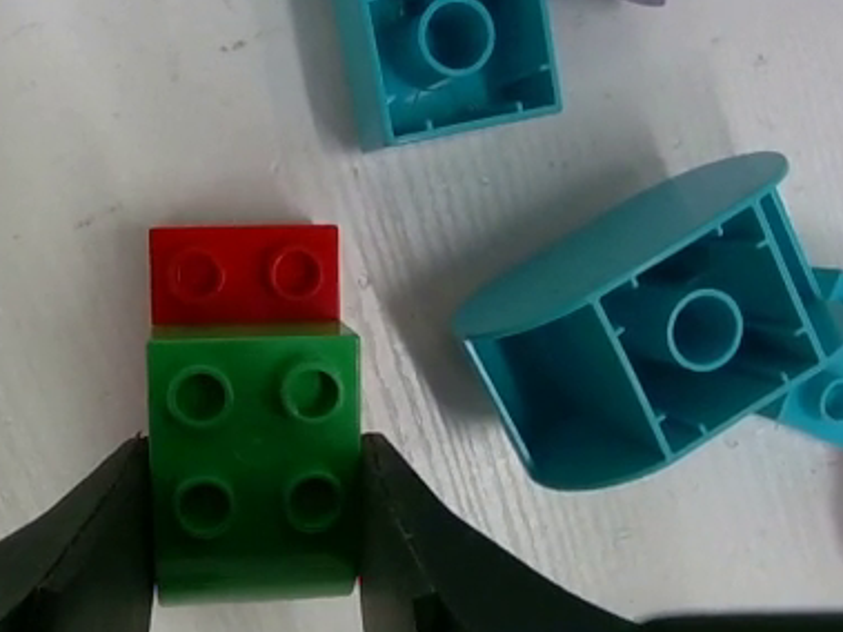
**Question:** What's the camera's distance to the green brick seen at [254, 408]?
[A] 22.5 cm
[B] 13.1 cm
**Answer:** B

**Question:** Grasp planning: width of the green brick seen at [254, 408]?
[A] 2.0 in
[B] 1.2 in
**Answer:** B

